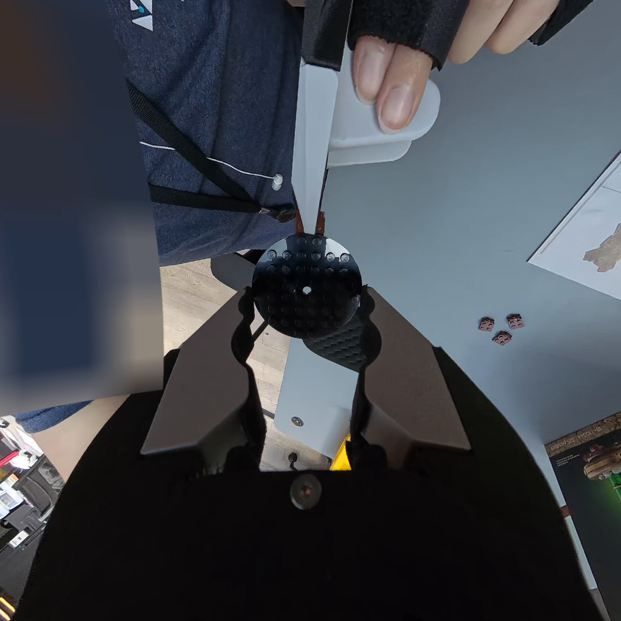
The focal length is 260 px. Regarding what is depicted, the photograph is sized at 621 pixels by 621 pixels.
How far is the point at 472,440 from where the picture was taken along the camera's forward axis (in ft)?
0.205

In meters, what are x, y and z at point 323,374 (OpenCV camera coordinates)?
(0.028, 0.136, 0.552)

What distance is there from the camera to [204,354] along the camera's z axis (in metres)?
0.088

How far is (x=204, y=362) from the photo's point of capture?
8.5 cm

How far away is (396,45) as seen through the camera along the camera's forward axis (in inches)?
3.86

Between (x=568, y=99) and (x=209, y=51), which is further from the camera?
(x=568, y=99)

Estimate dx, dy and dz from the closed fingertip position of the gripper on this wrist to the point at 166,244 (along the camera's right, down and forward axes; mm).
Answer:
(-163, -62, 143)

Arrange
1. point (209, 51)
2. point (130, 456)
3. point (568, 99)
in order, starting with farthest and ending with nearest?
point (568, 99), point (209, 51), point (130, 456)

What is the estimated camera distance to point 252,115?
0.264 meters

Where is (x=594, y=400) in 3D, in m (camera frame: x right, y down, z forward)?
(0.410, 0.130, 0.376)

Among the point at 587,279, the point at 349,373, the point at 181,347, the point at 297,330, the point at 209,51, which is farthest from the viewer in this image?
the point at 349,373

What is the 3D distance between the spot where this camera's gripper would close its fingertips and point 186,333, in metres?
2.004

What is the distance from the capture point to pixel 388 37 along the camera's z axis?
92mm

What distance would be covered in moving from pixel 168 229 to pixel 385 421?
0.303 meters

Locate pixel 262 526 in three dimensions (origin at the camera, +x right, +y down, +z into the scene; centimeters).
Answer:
(-0.8, 3.8, 4.6)

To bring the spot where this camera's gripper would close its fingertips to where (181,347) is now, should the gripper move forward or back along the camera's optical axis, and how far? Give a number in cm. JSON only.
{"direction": "back", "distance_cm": 6.2}

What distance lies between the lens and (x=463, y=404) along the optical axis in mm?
71

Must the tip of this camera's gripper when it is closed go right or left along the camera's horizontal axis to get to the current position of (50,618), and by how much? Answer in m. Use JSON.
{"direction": "left", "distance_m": 0.037}

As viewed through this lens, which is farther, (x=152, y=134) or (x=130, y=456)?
(x=152, y=134)

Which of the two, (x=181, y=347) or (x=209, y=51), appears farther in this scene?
(x=209, y=51)

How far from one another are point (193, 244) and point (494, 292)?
406 millimetres

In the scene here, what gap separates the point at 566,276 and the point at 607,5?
0.251m

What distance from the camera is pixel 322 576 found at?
4.0 centimetres

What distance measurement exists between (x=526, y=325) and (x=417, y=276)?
16.2 centimetres

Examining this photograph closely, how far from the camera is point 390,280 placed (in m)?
0.410

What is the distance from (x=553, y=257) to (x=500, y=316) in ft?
0.310

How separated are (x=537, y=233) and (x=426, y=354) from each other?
0.345 metres
